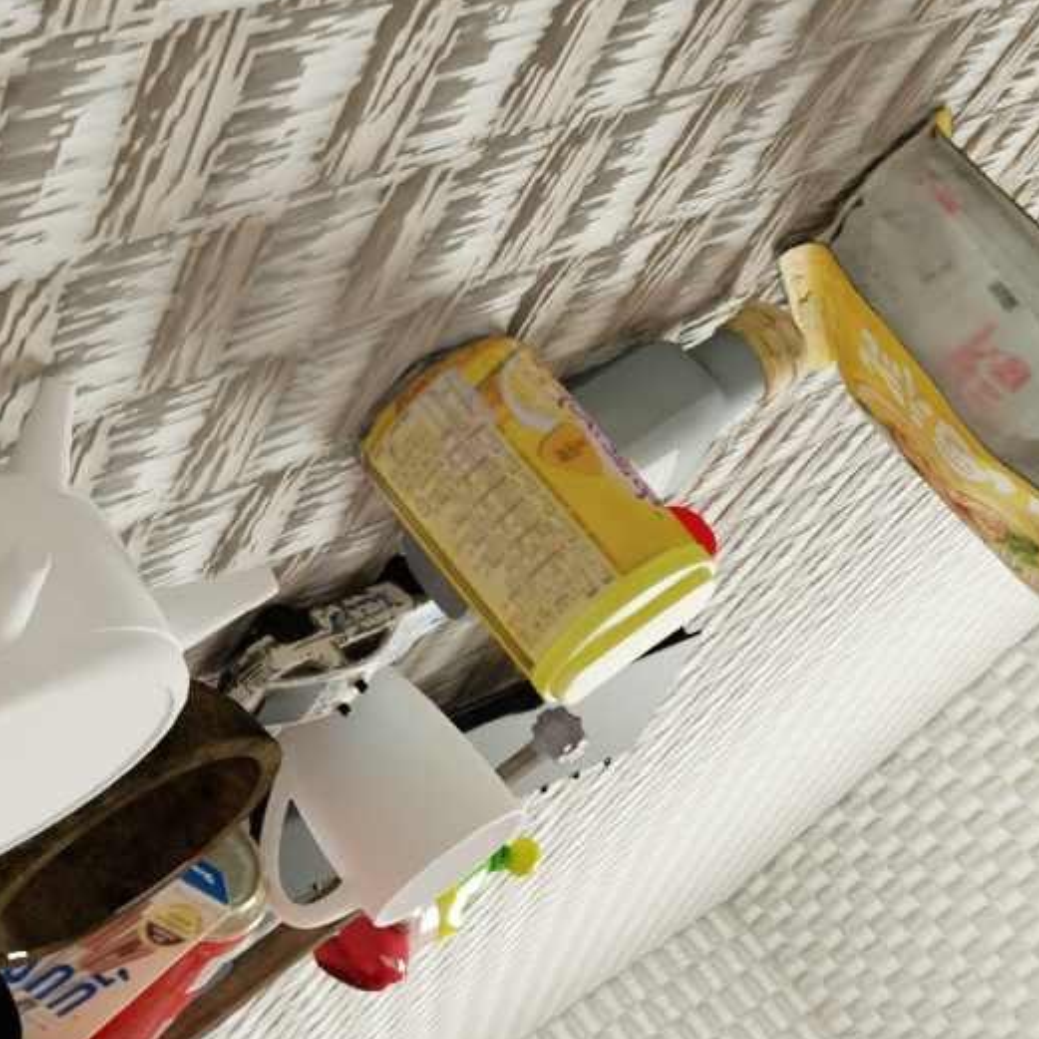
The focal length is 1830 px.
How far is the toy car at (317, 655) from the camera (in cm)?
67.9
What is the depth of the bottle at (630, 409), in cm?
66.4
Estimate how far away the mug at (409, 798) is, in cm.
79.0
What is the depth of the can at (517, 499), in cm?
57.2
